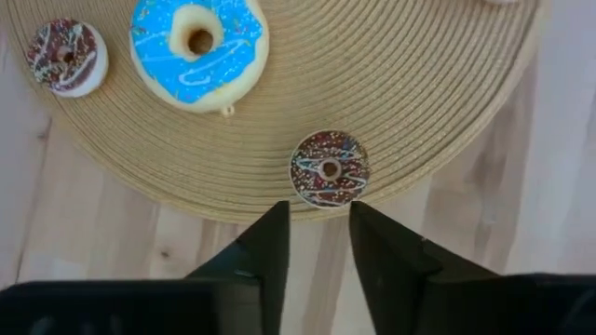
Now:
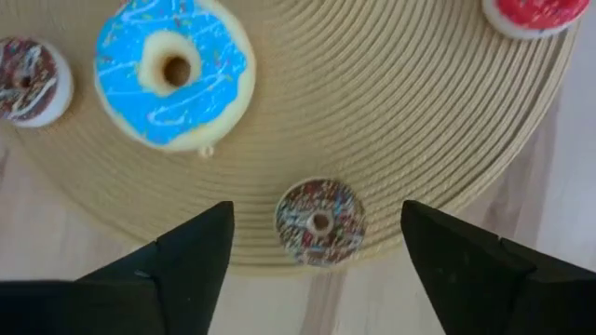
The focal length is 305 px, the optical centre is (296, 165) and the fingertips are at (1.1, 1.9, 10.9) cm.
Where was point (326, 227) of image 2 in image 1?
[335, 173]
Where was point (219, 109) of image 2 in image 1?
[240, 69]
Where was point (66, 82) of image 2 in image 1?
[103, 56]
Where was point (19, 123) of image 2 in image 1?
[63, 92]
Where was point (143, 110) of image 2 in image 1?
[175, 72]
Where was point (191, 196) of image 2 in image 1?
[215, 153]
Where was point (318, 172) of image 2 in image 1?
[326, 126]
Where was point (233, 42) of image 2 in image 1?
[250, 11]
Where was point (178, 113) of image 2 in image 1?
[204, 74]
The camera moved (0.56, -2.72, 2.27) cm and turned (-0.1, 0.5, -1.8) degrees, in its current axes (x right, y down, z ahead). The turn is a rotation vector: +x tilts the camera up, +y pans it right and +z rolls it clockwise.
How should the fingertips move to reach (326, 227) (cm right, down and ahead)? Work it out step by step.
In image 1: (335, 173)
Lens distortion: small
Without the rotation = (335, 173) rotated by (0.1, -0.5, 1.8) degrees = (332, 174)
Shift in y = 174 − 227 = -53 px
Pixels from centre = 174 − 165 = 9 px
Depth = (focal length × move down − pixels from centre × move ahead) ÷ shift = (305 × (-2.72) − 9 × 2.27) ÷ (-53) = (-829.6 − 20.43) ÷ (-53) = -850.03 ÷ (-53) = 16.0 cm
Right of the camera = (x − centre x) × depth ÷ focal length = (326 − 296) × 16.0 ÷ 305 = 1.6 cm
Down from the camera = (y − centre y) × depth ÷ focal length = (227 − 165) × 16.0 ÷ 305 = 3.3 cm
Offset = (right, down, depth) − fingertips = (1.6, 3.3, 16.0) − (1.1, 1.9, 10.9) = (0.5, 1.4, 5.1) cm
Would the fingertips close on that exact spot? no
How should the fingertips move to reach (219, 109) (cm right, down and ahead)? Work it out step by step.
In image 1: (240, 69)
Lens distortion: small
Without the rotation = (240, 69) rotated by (0.1, -0.5, 1.8) degrees = (240, 67)
Shift in y = 67 − 109 = -42 px
Pixels from centre = 67 − 165 = -98 px
Depth = (focal length × move down − pixels from centre × move ahead) ÷ shift = (305 × (-2.72) − (-98) × 2.27) ÷ (-42) = (-829.6 − (-222.46)) ÷ (-42) = -607.14 ÷ (-42) = 14.5 cm
Right of the camera = (x − centre x) × depth ÷ focal length = (219 − 296) × 14.5 ÷ 305 = -3.7 cm
Down from the camera = (y − centre y) × depth ÷ focal length = (109 − 165) × 14.5 ÷ 305 = -2.7 cm
Offset = (right, down, depth) − fingertips = (-3.7, -2.7, 14.5) − (1.1, 1.9, 10.9) = (-4.8, -4.6, 3.6) cm
Would the fingertips close on that exact spot? no
